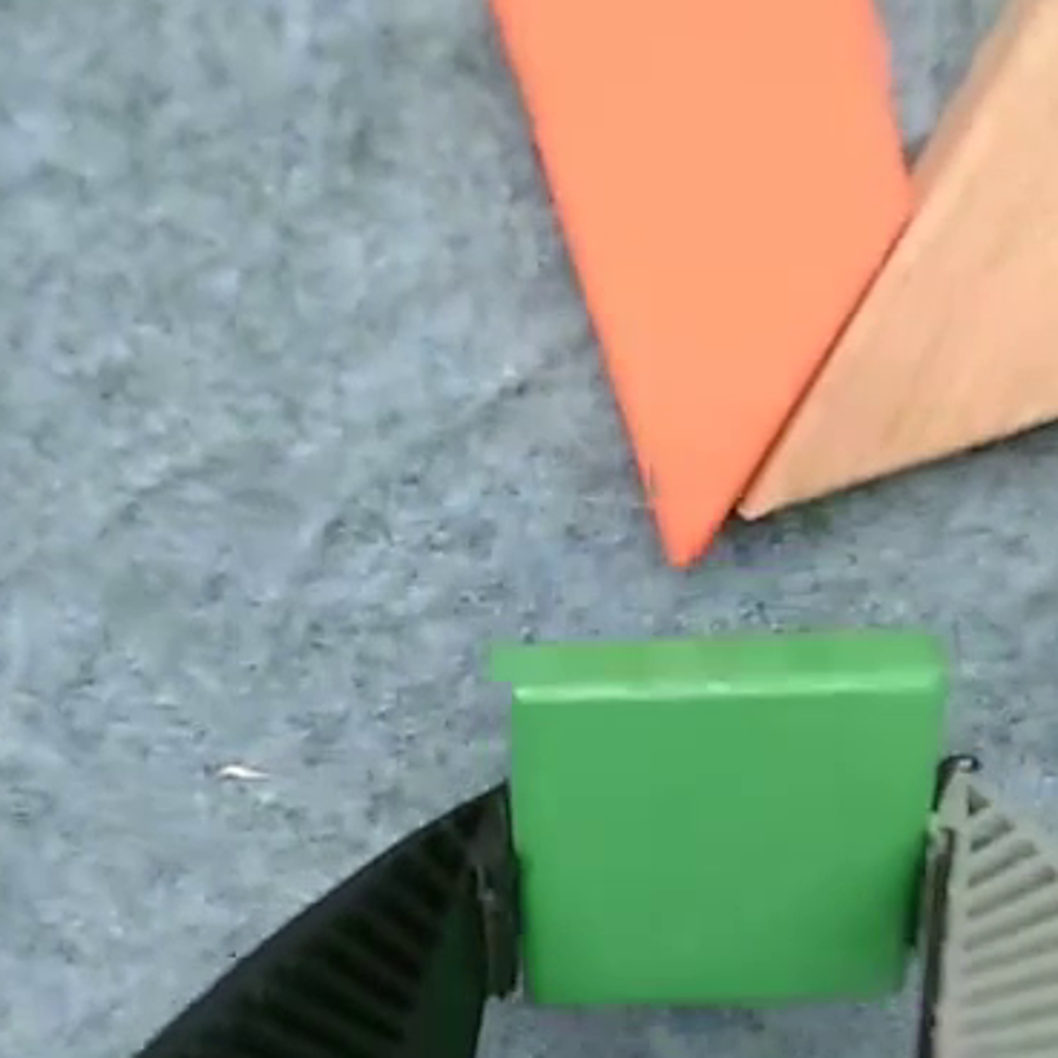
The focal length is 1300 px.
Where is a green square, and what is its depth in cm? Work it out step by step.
Location: (725, 809)
Endpoints: (511, 820), (928, 816)
Span in the image = sqrt((928 - 511)**2 + (820 - 816)**2) = 417 px
Actual span ~ 3.8 cm
Depth = focal length * actual span / span in the image = 1300 * 3.8 / 417 = 11.8 cm
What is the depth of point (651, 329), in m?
0.101
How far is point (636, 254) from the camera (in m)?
0.098
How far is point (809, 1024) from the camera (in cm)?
15.0
